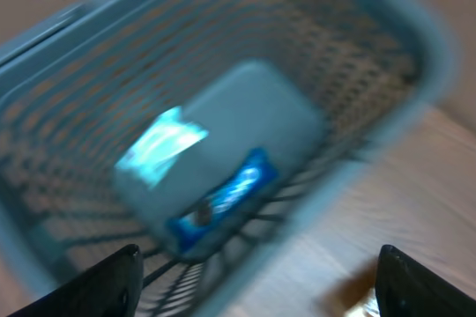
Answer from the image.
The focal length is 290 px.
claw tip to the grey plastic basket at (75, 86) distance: 31.4cm
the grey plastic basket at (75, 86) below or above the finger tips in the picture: above
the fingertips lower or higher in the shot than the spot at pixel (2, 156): lower
